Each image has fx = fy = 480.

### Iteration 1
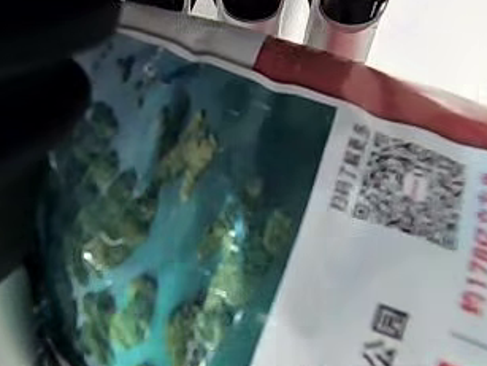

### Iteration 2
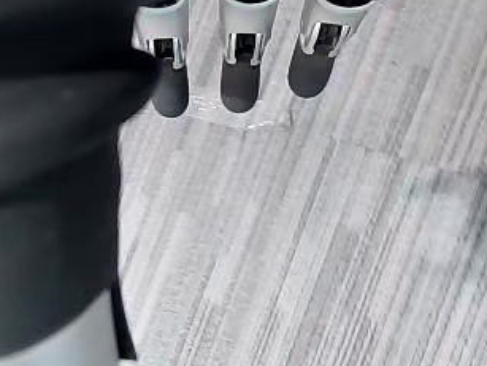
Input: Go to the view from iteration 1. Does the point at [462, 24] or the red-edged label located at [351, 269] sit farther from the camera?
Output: The point at [462, 24].
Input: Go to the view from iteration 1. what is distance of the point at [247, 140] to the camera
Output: Approximately 7.6 cm.
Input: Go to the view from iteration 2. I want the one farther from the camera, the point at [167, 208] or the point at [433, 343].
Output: The point at [167, 208].
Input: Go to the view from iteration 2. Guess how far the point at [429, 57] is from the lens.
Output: Approximately 59.2 cm.
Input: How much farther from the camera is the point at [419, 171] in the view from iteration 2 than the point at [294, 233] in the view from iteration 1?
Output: 51.5 cm.
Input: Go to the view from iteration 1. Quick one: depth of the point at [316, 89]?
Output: Approximately 8.0 cm.
